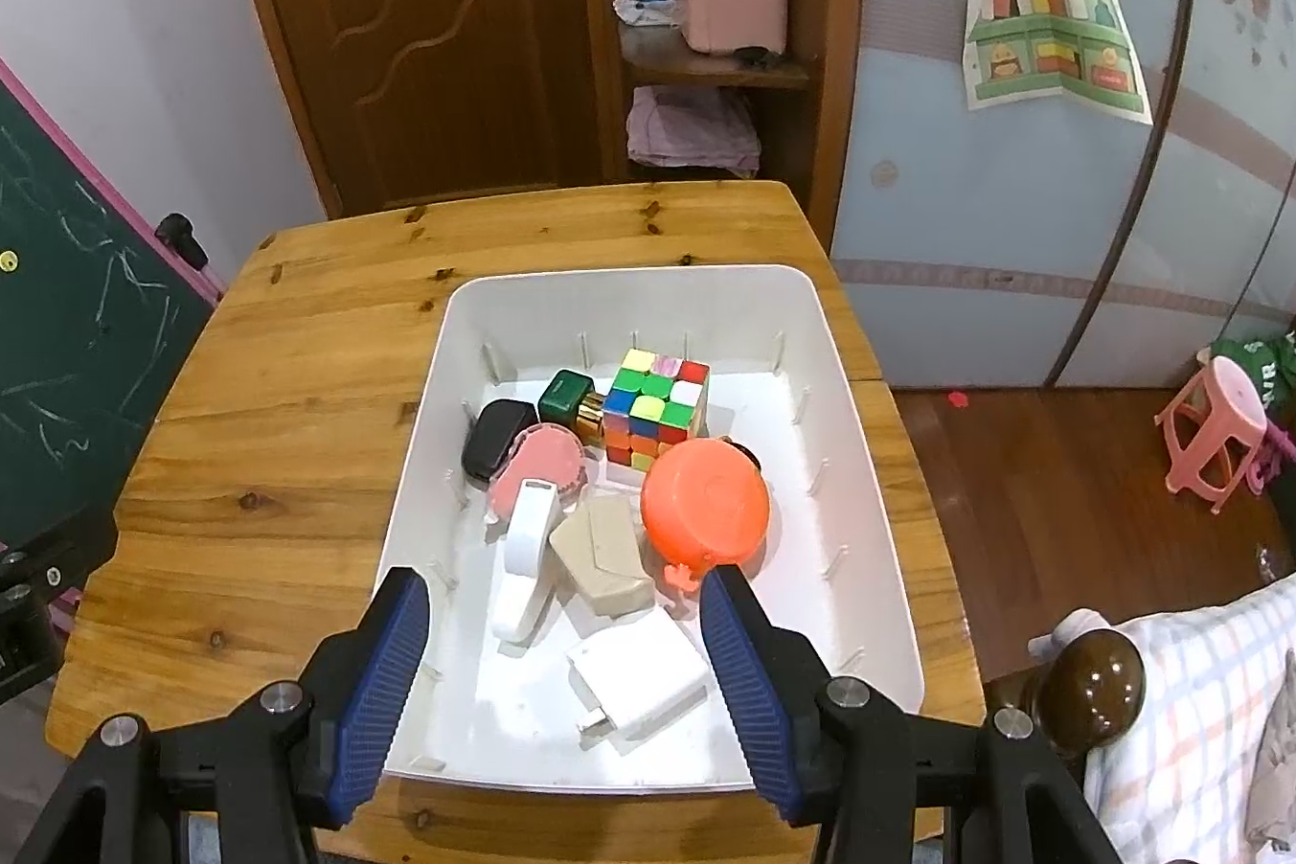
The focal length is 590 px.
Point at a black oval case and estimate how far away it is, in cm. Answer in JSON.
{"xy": [498, 440], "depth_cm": 38.6}
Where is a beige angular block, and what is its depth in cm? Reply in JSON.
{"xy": [606, 555], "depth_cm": 29.3}
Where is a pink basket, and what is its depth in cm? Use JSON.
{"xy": [733, 6], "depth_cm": 77.0}
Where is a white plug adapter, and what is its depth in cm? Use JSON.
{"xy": [637, 684], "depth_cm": 27.0}
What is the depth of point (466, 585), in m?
0.348
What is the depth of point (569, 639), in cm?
32.0
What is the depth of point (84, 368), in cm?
55.7
